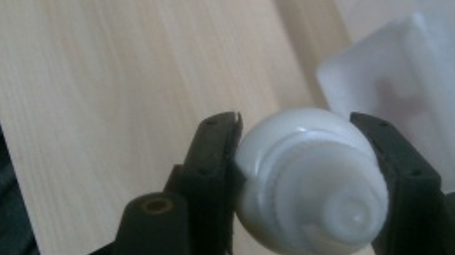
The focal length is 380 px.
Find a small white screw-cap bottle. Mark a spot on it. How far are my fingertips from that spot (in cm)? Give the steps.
Where the fingertips would meet: pixel (286, 138), depth ≈ 11.2 cm
Small white screw-cap bottle: pixel (307, 184), depth ≈ 7.0 cm
Ahead = object depth - fingertip depth = 7.0 - 11.2 = -4.2 cm
Right of the fingertips ≈ 0.0 cm
Down from the fingertips ≈ 0.6 cm
Straight-line distance = sqrt(ahead^2 + right^2 + down^2) = sqrt((-4.2)^2 + 0.0^2 + 0.6^2) = 4.2 cm
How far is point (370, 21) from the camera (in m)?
0.231
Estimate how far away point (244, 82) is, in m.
0.227
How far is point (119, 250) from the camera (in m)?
0.058
